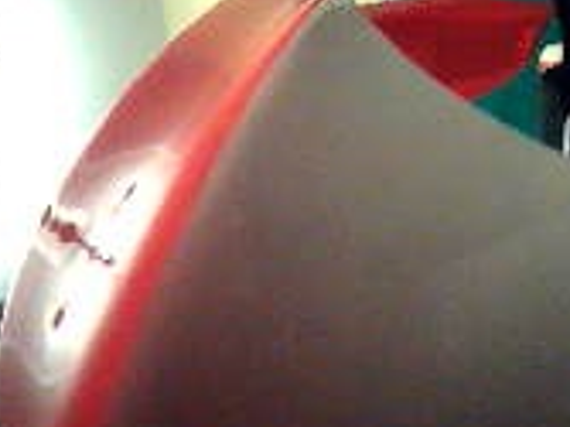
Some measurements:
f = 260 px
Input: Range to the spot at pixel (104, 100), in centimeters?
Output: 268.4 centimeters
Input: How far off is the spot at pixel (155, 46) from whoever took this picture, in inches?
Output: 112.8 inches
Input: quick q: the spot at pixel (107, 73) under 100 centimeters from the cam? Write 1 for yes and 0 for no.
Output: 0
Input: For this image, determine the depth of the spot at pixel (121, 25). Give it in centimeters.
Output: 241.3 centimeters
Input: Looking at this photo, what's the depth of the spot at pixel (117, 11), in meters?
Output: 2.293 meters
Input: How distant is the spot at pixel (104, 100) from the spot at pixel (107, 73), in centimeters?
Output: 33.2 centimeters
